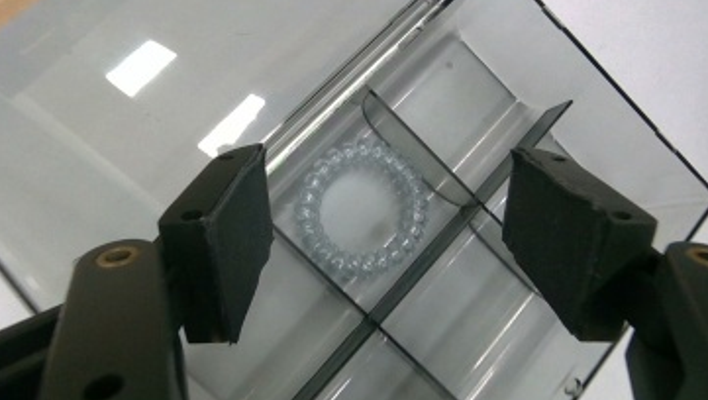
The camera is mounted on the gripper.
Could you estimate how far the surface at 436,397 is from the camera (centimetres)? Approximately 16.9 centimetres
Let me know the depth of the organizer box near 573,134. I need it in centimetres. Approximately 18.4 centimetres
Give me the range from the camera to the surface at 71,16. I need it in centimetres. Approximately 16.2 centimetres
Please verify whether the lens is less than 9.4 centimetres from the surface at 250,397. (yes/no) No
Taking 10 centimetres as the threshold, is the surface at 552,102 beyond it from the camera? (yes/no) Yes
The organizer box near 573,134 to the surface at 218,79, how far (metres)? Approximately 0.150 metres
